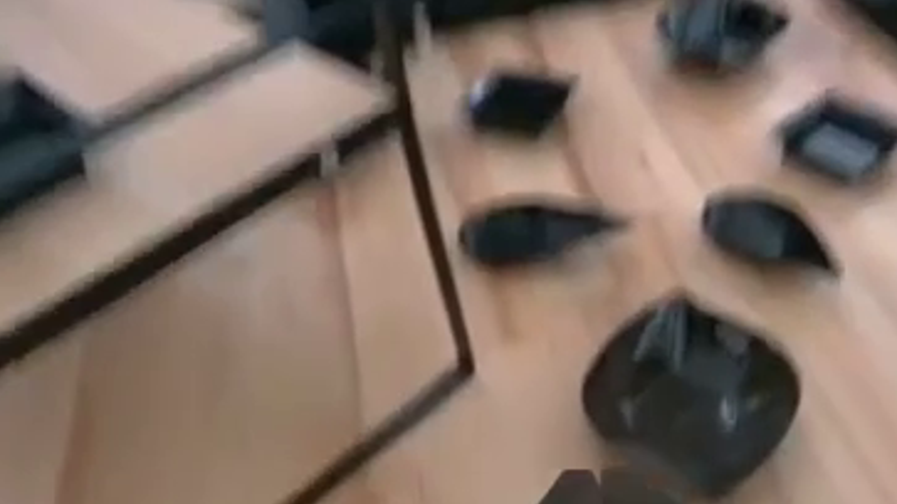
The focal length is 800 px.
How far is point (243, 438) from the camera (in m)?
0.361
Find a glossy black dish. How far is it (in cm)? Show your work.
Position in the image: (515, 100)
Opposite edges: (468, 100), (564, 108)
Size in pixels = √((564 - 468)² + (108 - 100)²) = 96 px
True size ≈ 6.3 cm
Distance from the camera = focal length × true size / size in pixels = 800 × 6.3 / 96 = 52.5 cm
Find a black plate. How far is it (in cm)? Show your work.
Position in the image: (690, 384)
Opposite edges: (604, 350), (780, 441)
Size in pixels = √((780 - 604)² + (441 - 350)²) = 198 px
True size ≈ 8.2 cm
Distance from the camera = focal length × true size / size in pixels = 800 × 8.2 / 198 = 33.1 cm
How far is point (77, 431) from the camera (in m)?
0.372
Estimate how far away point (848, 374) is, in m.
0.360
